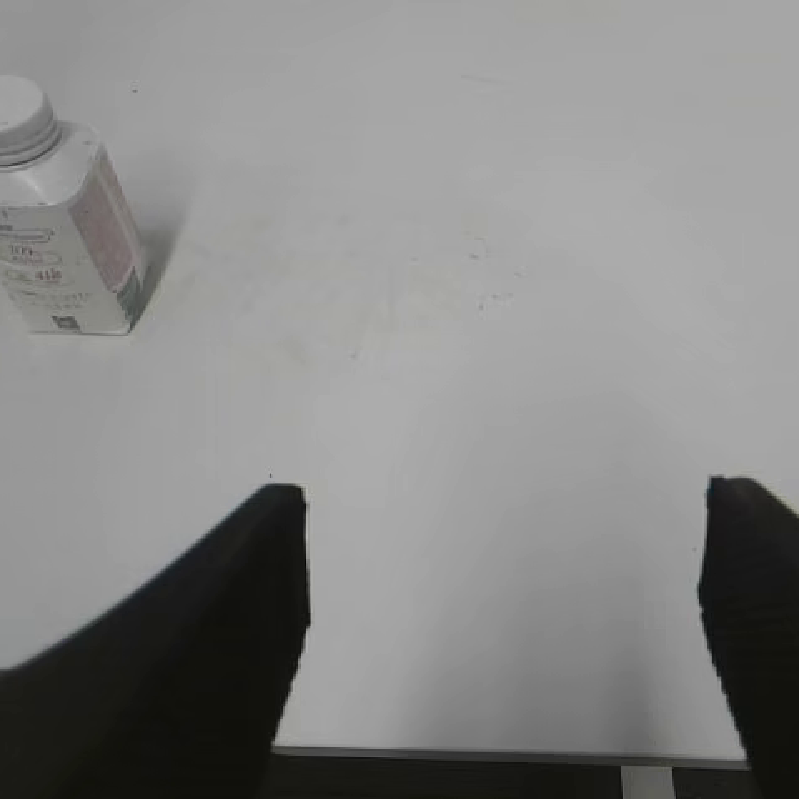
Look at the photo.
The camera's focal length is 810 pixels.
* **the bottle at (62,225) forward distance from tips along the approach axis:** 26.6 centimetres
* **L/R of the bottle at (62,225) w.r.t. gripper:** left
